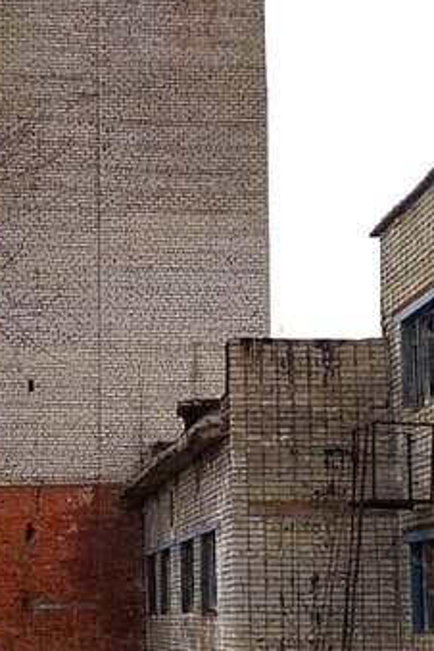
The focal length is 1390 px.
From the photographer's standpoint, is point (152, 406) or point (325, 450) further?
point (152, 406)

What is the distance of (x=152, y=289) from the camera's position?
88.7ft

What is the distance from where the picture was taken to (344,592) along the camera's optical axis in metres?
17.2

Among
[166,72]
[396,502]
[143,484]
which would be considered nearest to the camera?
[396,502]

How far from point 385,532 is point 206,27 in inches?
550

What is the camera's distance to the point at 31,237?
26739 millimetres

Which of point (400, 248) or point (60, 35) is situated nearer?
point (400, 248)

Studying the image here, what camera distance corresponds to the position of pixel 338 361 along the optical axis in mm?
17913

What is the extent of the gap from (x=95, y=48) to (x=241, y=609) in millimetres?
14113

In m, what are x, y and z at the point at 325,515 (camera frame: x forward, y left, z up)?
(17.38, -1.35, -2.38)

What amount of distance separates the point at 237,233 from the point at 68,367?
172 inches

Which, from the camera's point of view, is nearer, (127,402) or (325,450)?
(325,450)

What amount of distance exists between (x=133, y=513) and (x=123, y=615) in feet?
6.30

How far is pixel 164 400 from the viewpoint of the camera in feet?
87.2

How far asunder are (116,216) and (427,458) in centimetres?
1206

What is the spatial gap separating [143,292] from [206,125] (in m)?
3.71

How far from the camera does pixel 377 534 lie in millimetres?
17552

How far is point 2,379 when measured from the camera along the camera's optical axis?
26077mm

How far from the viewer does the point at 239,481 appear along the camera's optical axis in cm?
1728

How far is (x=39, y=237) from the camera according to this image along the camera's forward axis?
87.9 ft

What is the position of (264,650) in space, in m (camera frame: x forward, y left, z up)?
(17.04, -0.59, -4.01)

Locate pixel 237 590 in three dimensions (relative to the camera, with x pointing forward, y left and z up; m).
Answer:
(17.15, -0.26, -3.29)

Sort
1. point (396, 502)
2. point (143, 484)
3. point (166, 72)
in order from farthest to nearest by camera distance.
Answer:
1. point (166, 72)
2. point (143, 484)
3. point (396, 502)
